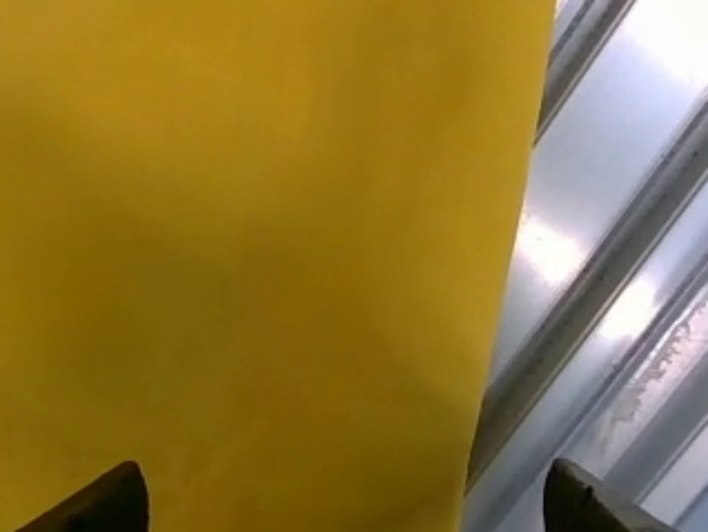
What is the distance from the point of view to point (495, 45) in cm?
16.0

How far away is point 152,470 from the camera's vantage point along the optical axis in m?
0.179

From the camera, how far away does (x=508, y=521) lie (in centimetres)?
18.0

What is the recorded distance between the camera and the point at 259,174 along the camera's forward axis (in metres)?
0.166

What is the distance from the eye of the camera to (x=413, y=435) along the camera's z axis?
0.175 meters

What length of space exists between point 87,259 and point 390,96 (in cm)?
6.6

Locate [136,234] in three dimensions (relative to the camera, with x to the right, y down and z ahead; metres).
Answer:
(-0.042, -0.006, 0.170)

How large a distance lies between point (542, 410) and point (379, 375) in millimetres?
34

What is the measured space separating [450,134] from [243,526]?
0.091 meters

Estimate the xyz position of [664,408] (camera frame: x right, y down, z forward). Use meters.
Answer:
(0.062, 0.029, 0.174)

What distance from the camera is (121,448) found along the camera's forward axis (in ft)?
0.584

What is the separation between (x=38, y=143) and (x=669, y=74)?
0.117 meters

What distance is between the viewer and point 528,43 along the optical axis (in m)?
0.160

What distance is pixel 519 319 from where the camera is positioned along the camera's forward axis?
174 millimetres

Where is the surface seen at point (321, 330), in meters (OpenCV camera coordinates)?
(-0.007, 0.013, 0.171)

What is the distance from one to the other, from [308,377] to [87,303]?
0.046m

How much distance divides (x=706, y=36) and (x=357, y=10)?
6.3 cm

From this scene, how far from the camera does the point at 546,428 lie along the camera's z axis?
0.177m
